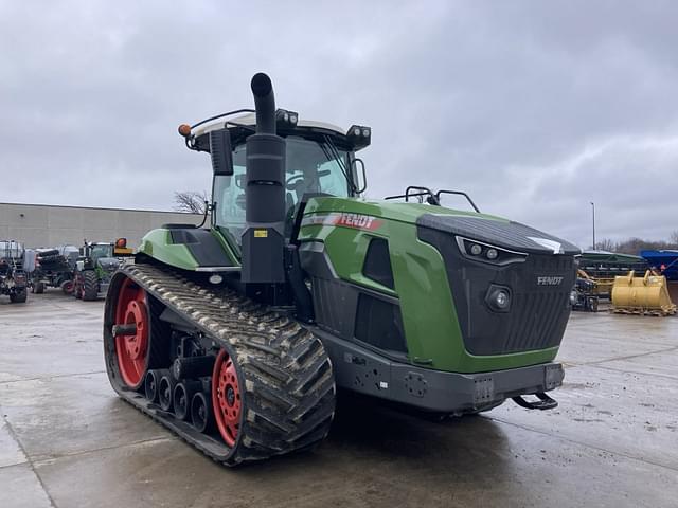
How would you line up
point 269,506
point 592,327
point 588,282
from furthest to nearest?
point 588,282 → point 592,327 → point 269,506

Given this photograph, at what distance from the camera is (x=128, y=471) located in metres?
4.12

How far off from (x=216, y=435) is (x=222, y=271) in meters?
1.31

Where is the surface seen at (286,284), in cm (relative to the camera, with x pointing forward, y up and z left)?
(482, -24, 42)

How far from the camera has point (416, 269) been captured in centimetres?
377

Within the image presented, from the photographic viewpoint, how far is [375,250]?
4094mm

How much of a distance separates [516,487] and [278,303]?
220cm

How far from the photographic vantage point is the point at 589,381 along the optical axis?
24.4 feet

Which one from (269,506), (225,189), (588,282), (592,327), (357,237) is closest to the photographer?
(269,506)

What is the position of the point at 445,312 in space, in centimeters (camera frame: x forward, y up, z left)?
(366, -36, -65)

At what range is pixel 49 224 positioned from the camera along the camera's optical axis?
148ft

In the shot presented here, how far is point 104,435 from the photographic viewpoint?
195 inches

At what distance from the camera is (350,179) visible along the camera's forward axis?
17.6ft

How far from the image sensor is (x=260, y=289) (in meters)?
4.99

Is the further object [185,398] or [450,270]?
[185,398]

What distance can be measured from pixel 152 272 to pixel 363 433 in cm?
245

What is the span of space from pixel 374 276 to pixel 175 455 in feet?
6.55

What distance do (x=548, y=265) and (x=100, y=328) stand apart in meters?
10.9

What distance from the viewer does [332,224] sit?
173 inches

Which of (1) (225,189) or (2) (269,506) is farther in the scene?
(1) (225,189)

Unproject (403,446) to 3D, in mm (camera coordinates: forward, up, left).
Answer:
(4715, -1502, -501)

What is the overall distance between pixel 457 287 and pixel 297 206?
5.81ft

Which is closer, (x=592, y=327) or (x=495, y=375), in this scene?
(x=495, y=375)
